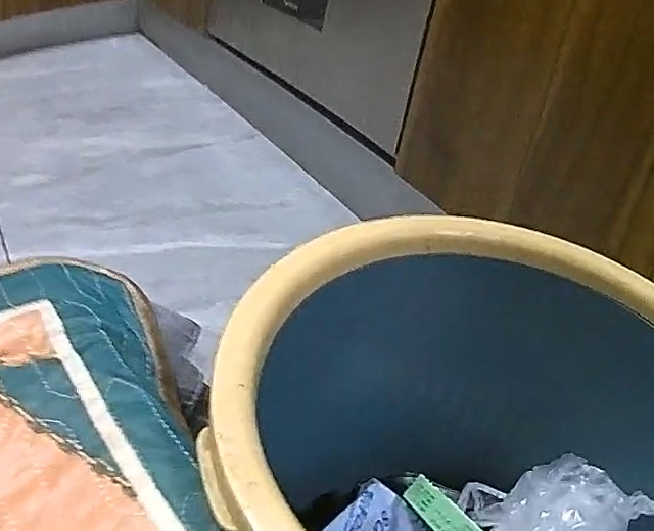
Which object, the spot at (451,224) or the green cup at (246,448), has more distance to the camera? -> No green cup visible
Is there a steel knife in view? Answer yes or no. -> No
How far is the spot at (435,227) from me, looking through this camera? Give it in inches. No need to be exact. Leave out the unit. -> 13
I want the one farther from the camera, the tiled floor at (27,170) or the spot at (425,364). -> tiled floor at (27,170)
